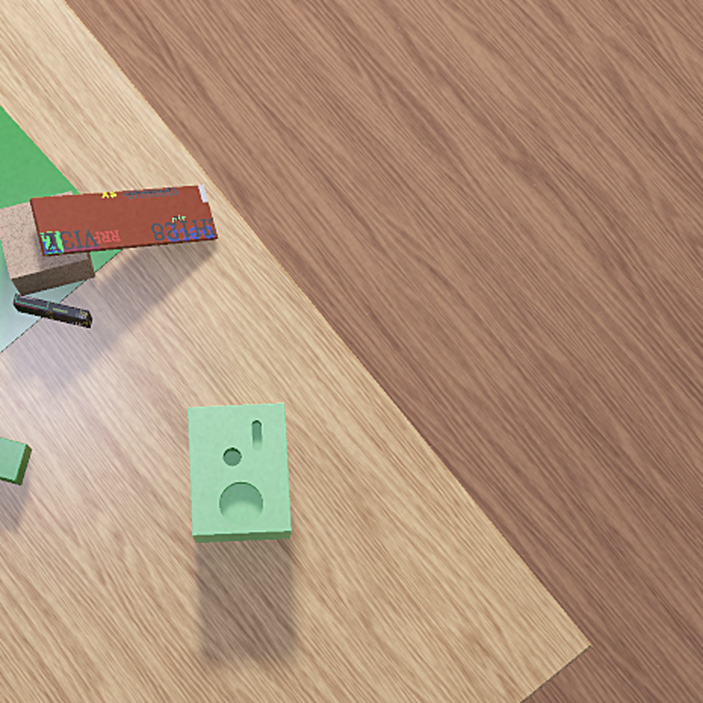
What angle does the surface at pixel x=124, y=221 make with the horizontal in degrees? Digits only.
29
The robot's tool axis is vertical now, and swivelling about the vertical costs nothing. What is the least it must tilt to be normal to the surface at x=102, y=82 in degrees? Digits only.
0
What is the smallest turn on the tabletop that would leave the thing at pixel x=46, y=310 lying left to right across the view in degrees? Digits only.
13
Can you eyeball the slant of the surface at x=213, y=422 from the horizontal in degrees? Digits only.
0
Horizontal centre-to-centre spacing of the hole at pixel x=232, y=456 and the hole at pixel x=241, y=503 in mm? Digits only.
33
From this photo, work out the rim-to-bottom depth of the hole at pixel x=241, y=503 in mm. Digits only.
10
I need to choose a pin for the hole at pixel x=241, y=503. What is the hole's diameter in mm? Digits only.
31
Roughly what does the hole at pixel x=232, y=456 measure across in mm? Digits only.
13
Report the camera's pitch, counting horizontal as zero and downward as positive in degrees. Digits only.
78
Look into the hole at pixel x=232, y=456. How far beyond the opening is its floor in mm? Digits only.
16
